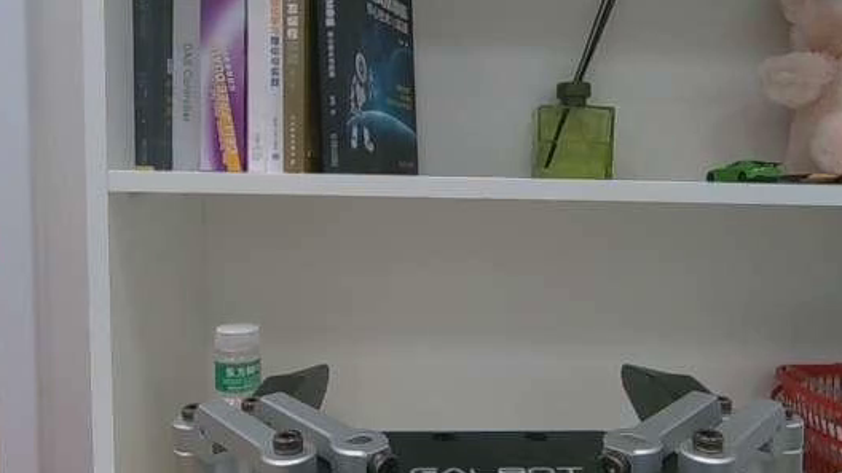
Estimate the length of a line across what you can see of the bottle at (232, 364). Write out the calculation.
Physical size ~ 4.0 cm
Opposite edges: (214, 364), (260, 364)
Size in pixels = 260 - 214 = 46 px
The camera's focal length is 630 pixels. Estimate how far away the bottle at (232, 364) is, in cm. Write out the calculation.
Distance from the camera = focal length * physical size / size in pixels = 630 * 4.0 / 46 = 54.8 cm
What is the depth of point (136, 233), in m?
0.58
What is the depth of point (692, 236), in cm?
78.7
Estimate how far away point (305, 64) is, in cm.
56.2
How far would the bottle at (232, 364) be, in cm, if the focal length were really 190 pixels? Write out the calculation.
Distance from the camera = focal length * physical size / size in pixels = 190 * 4.0 / 46 = 16.5 cm
